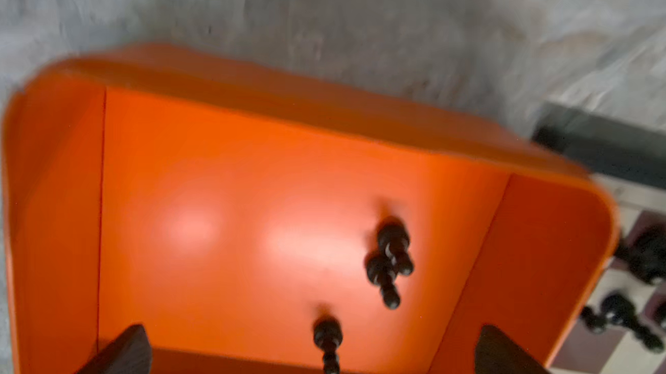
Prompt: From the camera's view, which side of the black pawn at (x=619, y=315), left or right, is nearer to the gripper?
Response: left

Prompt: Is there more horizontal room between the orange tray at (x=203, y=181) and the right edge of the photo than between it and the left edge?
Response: yes

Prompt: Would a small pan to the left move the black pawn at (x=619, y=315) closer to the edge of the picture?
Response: yes

